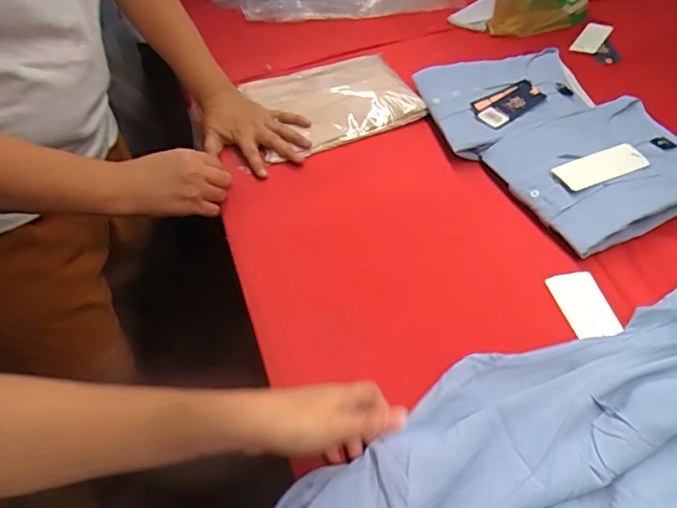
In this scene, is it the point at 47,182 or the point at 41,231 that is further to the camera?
the point at 41,231

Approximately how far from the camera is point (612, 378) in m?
0.456

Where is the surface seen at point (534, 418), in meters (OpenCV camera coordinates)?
(0.175, 0.147, 0.458)

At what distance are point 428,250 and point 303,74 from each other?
1.334 feet

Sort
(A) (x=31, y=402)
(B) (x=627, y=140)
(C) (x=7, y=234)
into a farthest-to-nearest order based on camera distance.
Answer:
1. (C) (x=7, y=234)
2. (B) (x=627, y=140)
3. (A) (x=31, y=402)

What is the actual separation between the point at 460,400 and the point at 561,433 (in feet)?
0.296

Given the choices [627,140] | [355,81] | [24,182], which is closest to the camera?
[24,182]

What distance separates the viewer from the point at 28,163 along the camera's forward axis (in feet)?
1.897

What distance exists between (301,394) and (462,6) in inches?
38.83

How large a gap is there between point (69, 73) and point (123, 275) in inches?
17.92

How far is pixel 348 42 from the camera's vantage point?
1.047m

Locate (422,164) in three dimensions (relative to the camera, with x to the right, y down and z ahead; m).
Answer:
(0.128, -0.134, 0.784)

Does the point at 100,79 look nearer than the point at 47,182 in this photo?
No

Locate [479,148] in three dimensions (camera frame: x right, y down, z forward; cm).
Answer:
(19.7, -14.6, 71.8)

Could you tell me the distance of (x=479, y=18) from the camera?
1.048 metres

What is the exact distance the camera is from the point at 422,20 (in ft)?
3.572

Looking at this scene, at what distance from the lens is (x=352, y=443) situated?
0.451 meters

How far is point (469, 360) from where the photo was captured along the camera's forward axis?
49.7 centimetres

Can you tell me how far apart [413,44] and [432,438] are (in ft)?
2.648

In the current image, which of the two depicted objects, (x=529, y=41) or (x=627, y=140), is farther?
(x=529, y=41)

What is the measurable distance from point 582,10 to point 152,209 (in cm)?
87.7

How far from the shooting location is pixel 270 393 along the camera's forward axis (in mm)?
409

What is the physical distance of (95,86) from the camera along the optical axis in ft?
2.513
